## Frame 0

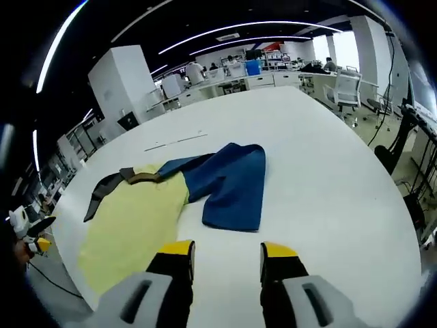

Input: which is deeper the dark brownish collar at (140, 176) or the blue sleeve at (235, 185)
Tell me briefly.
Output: The dark brownish collar is the farther one.
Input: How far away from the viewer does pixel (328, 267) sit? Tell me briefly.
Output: It's roughly 0.111 metres from the lens.
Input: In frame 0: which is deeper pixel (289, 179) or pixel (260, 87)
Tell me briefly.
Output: I'd go with pixel (260, 87).
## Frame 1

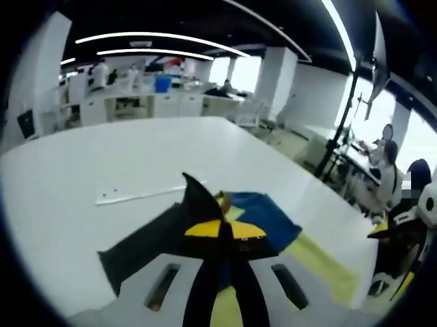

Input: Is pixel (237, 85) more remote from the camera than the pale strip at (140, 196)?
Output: yes
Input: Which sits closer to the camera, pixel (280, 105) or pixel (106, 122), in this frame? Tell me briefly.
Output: It's pixel (106, 122).
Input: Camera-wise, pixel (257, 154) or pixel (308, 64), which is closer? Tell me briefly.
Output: It's pixel (257, 154).
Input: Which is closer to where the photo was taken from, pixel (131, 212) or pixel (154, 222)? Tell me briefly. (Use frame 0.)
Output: Pixel (154, 222) is the nearer one.
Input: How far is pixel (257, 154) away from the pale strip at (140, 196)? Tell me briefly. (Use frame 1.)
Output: Around 0.469 metres, point to point.
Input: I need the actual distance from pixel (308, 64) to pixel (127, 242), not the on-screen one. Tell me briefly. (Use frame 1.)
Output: It's about 5.452 metres.
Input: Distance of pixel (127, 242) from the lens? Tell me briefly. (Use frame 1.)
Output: 0.182 metres or so.
